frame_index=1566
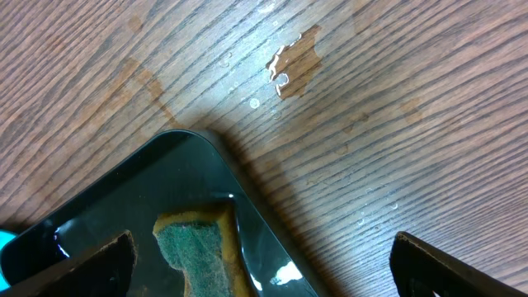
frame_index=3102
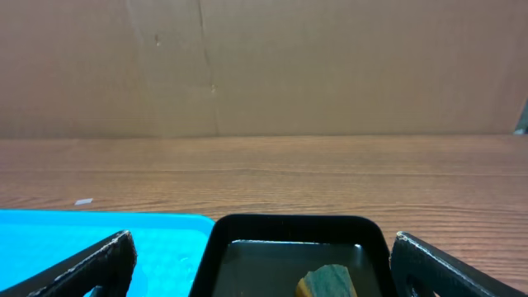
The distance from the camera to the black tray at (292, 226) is 325 mm.
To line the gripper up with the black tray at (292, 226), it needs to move 36 mm to the right.
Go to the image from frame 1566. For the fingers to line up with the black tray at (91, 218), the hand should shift 137 mm to the left.
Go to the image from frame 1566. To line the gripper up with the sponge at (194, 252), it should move 45 mm to the left and 68 mm down.
